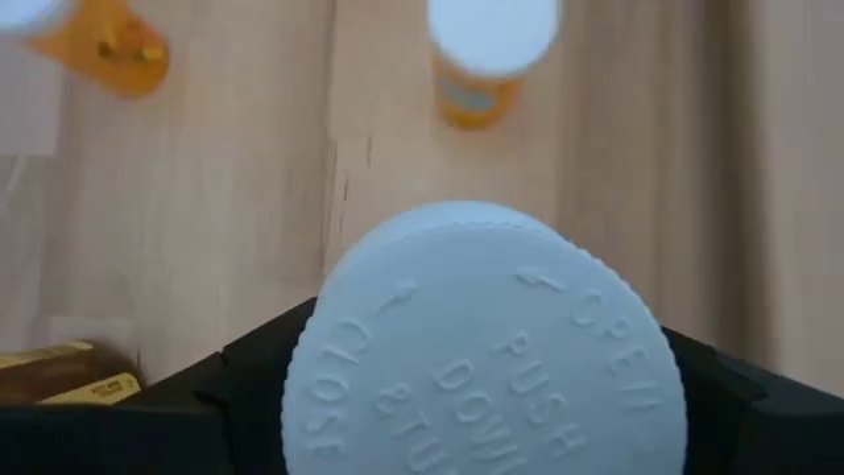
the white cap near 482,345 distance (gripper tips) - 0.05 metres
